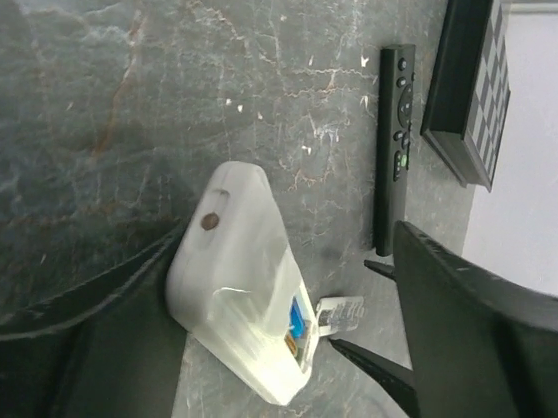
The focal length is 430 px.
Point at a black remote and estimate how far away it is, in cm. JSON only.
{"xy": [399, 53], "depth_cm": 27.3}
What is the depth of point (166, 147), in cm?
13.7
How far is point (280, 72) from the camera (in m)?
0.185
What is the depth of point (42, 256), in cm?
10.8
